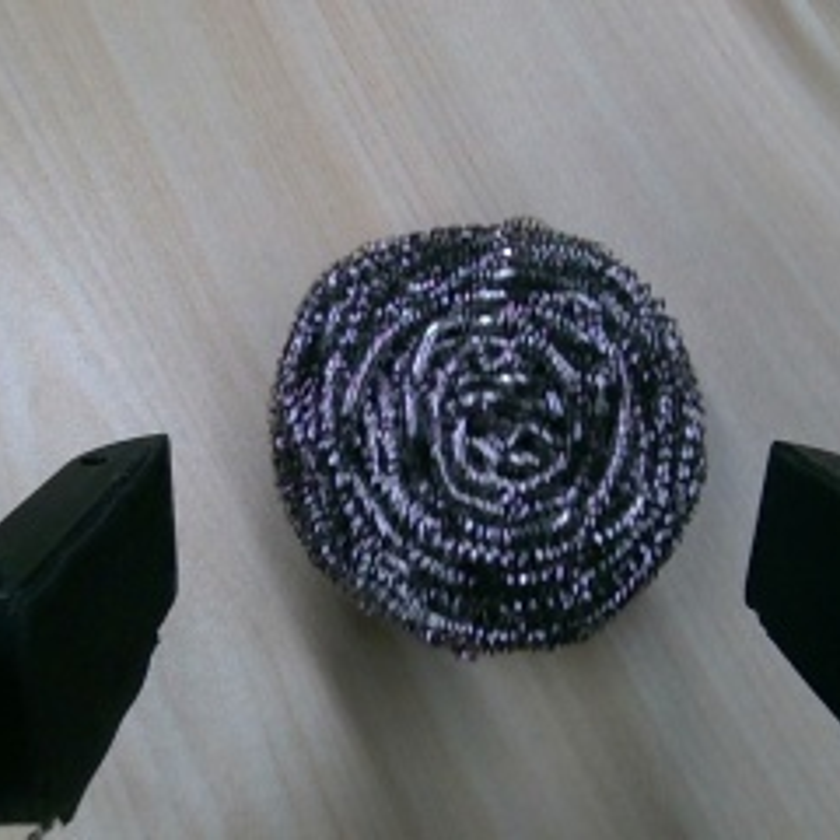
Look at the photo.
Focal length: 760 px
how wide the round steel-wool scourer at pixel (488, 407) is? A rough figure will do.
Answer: 6 cm.
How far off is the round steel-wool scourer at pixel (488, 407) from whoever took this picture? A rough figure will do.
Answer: 10 cm.
